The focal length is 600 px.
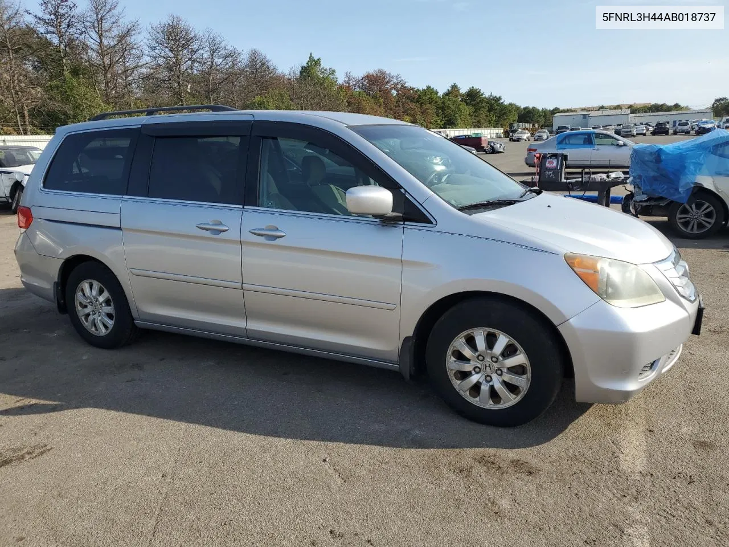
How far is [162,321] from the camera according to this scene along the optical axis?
4.62 metres

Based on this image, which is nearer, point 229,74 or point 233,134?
point 233,134

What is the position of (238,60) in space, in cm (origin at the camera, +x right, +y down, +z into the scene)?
(-995, -1678, 4712)

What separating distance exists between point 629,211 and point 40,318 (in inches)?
358

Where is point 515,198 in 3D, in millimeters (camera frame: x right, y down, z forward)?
(1054, -522, 4164)

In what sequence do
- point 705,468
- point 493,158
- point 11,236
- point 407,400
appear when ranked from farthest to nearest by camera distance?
point 493,158
point 11,236
point 407,400
point 705,468

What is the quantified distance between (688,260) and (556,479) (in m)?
5.81

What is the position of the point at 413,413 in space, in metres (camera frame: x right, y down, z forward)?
(0.31, 0.88, 3.74)

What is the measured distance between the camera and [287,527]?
2.71m

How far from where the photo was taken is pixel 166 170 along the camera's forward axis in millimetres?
4516

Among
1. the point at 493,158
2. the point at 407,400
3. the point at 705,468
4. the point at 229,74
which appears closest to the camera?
the point at 705,468

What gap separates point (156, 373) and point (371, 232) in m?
2.09

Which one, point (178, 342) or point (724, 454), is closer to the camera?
point (724, 454)

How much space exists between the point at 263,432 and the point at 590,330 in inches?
77.0

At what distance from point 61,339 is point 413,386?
129 inches

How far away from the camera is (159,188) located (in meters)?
4.51

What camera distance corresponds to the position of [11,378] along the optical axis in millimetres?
4535

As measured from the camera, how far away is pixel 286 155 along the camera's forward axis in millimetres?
4098

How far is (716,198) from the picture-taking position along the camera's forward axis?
897cm

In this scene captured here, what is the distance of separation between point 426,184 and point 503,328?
1017mm

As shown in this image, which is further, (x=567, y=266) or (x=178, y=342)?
(x=178, y=342)

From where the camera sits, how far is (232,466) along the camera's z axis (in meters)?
3.22

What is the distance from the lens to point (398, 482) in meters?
3.03
